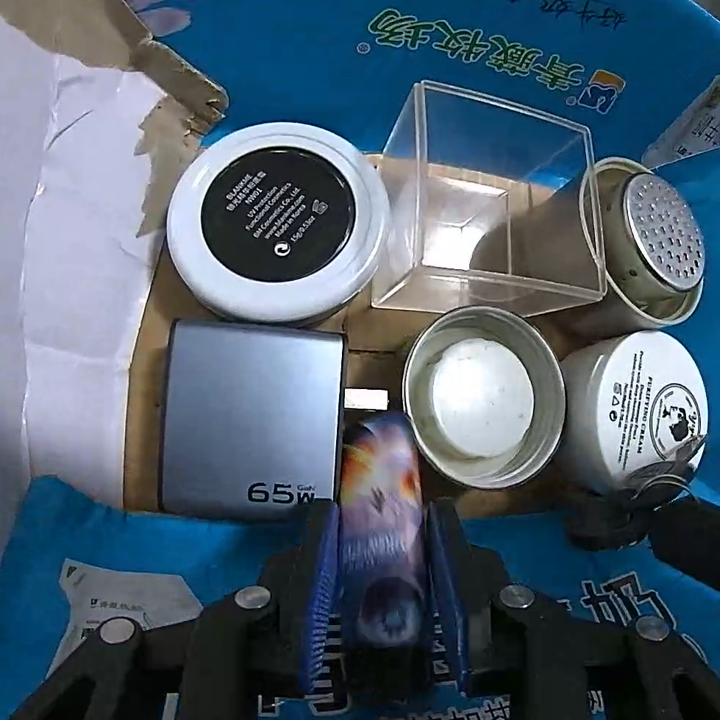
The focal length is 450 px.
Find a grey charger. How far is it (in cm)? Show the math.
Location: (251, 415)
Opposite edges: (245, 518), (257, 326)
Apparent size = √((257 − 245)² + (518 − 326)²) = 192 px
True size ≈ 5.4 cm
Depth = focal length × true size ÷ apparent size = 450 × 5.4 ÷ 192 = 12.7 cm
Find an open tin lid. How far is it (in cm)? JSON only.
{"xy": [483, 397], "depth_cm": 14.9}
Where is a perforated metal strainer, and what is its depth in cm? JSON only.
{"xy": [667, 232], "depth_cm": 12.9}
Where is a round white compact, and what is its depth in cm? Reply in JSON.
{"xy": [277, 221], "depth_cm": 12.7}
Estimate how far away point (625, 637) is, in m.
0.063
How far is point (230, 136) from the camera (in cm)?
12.6
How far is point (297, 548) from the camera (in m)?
0.092
